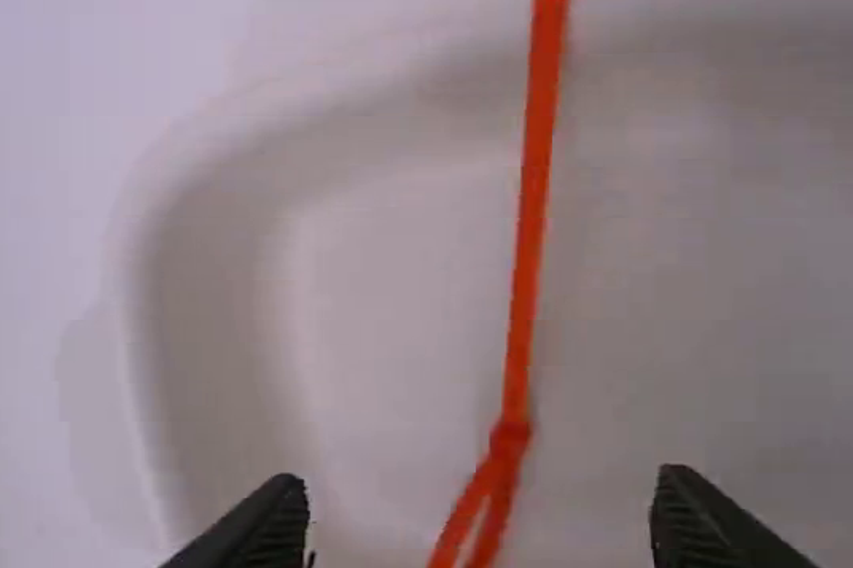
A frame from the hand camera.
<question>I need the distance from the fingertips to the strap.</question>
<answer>7.5 centimetres</answer>
